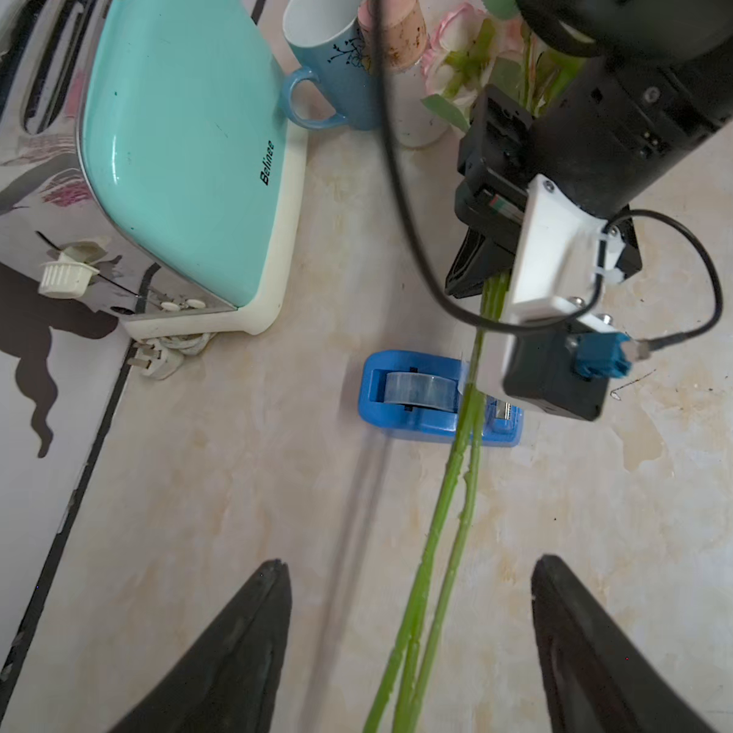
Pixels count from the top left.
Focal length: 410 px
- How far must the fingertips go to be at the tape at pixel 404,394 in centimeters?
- roughly 18.1 centimetres
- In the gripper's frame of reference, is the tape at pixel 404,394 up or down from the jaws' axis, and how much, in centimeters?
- 5.9 centimetres down
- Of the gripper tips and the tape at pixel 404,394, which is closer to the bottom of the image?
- the gripper tips
